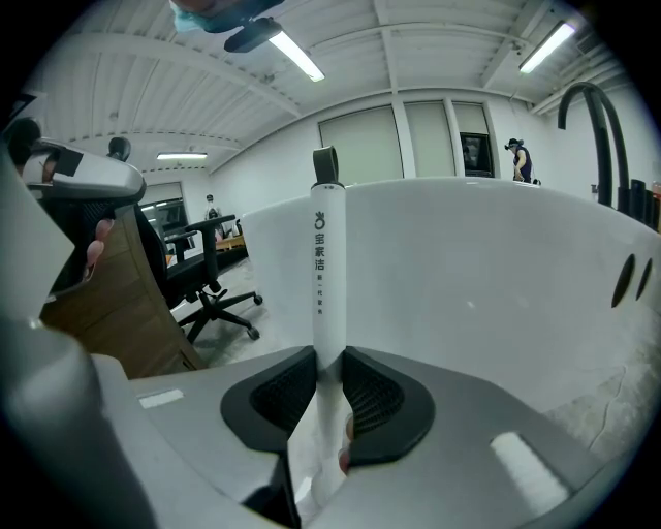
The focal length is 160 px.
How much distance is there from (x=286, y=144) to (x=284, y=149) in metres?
0.125

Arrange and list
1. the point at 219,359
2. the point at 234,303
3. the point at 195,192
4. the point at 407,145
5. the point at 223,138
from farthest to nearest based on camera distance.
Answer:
the point at 195,192 → the point at 223,138 → the point at 407,145 → the point at 234,303 → the point at 219,359

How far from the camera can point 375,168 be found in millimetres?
2585

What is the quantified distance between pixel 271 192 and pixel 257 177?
601mm

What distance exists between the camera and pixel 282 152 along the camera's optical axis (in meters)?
2.964

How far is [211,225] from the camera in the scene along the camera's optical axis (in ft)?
1.786

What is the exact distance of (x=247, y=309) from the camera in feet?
3.263

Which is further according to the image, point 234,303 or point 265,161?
point 265,161

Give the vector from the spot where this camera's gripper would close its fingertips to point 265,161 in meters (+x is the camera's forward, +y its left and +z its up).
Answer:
(3.057, 1.549, 2.579)

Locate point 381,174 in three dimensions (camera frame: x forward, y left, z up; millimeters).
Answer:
(2589, -962, 1738)

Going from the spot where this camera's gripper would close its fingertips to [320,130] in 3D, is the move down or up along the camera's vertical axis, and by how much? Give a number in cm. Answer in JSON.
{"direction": "up", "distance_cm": 285.2}

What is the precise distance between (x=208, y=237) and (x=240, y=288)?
95.2 cm

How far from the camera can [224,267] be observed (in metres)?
0.670

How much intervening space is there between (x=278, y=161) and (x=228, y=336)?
370.6 centimetres

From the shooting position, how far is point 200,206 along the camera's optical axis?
3629 millimetres

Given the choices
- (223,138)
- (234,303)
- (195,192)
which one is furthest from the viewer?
(195,192)

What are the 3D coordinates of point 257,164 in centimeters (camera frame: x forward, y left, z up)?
(325.7, 181.8, 253.9)

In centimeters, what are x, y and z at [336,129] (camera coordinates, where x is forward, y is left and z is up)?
(249.6, -11.3, 272.4)

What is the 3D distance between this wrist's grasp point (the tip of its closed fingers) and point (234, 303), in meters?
1.022

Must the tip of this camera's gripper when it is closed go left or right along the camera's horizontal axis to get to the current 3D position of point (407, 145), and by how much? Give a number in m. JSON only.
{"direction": "right", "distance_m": 1.357}

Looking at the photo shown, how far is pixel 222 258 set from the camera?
65.6cm

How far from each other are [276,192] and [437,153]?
346.5 cm

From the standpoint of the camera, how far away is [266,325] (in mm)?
805

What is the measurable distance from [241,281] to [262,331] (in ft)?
3.298

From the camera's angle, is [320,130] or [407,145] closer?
[407,145]

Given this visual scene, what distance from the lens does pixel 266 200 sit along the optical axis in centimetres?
355.7

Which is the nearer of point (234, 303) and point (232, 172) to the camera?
point (234, 303)
